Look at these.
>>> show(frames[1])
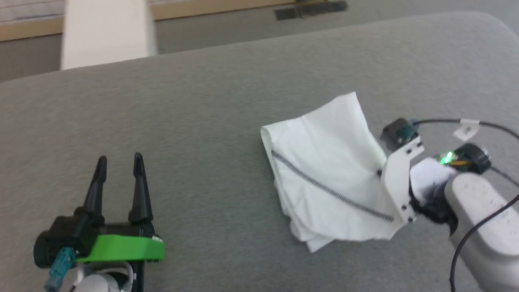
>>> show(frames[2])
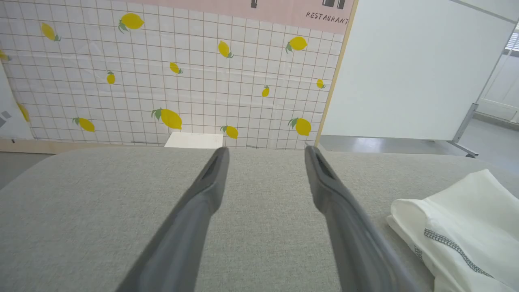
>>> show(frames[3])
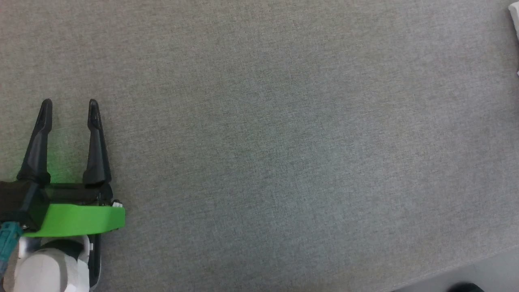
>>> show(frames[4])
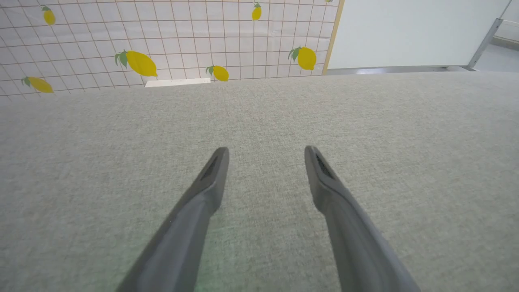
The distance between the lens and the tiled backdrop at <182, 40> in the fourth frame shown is 64 cm.
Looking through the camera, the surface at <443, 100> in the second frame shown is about 124 cm away.
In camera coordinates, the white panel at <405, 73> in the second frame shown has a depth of 111 cm.
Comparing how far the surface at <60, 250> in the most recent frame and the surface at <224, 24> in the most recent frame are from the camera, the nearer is the surface at <60, 250> in the most recent frame.
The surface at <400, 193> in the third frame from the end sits 32 cm from the camera.
